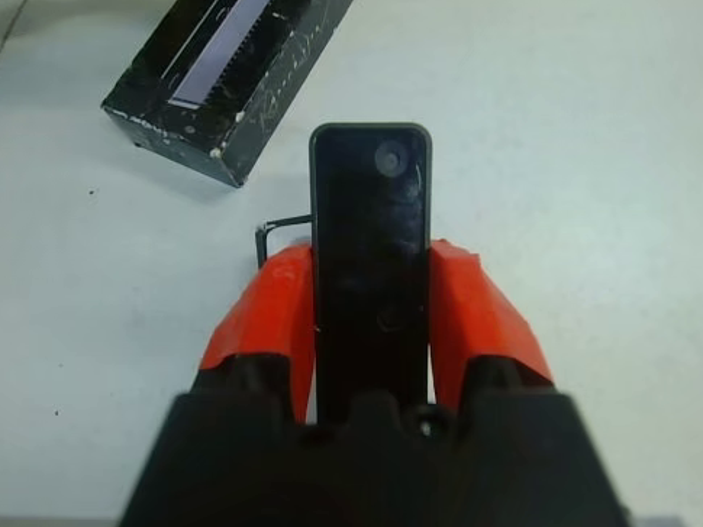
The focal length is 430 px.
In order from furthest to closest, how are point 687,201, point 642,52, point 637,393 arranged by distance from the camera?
point 642,52, point 687,201, point 637,393

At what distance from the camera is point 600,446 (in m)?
0.14

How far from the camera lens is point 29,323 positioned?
174 mm

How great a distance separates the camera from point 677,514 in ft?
0.45

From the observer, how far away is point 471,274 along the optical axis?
0.321ft

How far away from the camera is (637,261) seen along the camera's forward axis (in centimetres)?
16.7

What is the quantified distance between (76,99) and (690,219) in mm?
274

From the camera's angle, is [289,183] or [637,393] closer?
[637,393]

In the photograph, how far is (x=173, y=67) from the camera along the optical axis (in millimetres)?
180

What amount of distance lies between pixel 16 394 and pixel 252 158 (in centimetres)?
12.9

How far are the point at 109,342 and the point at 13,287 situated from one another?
0.163 feet

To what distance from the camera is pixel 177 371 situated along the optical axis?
0.16 m

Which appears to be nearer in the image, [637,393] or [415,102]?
[637,393]

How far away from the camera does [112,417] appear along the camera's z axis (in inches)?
6.28

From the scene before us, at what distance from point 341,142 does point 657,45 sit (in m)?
0.18

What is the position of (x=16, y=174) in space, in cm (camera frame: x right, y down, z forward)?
(-14.8, -3.9, 19.8)

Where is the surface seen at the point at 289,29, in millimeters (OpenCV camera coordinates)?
(-25, -94, 182)

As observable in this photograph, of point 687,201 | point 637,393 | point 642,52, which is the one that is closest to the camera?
point 637,393

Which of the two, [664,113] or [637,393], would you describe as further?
[664,113]

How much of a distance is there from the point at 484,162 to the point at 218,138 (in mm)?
108

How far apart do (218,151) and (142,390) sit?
94 mm

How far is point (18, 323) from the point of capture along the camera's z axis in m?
0.17

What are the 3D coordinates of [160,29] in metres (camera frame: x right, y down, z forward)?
(-0.079, -0.096, 0.187)
